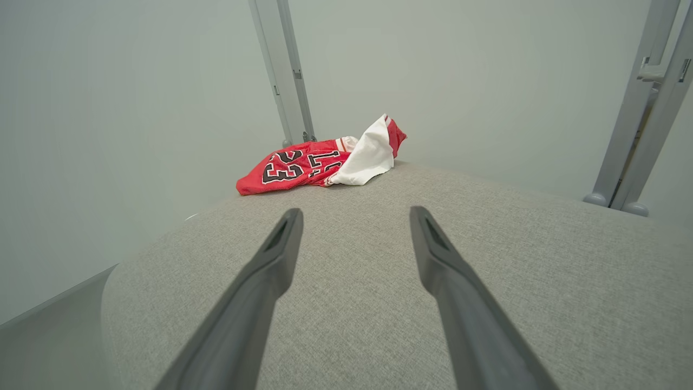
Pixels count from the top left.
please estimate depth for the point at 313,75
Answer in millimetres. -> 1012 millimeters
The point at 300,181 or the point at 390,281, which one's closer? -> the point at 390,281
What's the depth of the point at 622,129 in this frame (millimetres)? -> 472 millimeters
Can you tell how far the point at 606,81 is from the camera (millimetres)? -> 460 millimeters
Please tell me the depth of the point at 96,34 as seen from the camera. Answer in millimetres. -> 670 millimeters
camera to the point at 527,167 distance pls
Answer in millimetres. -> 619 millimeters
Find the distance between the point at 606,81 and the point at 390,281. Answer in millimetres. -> 552 millimeters
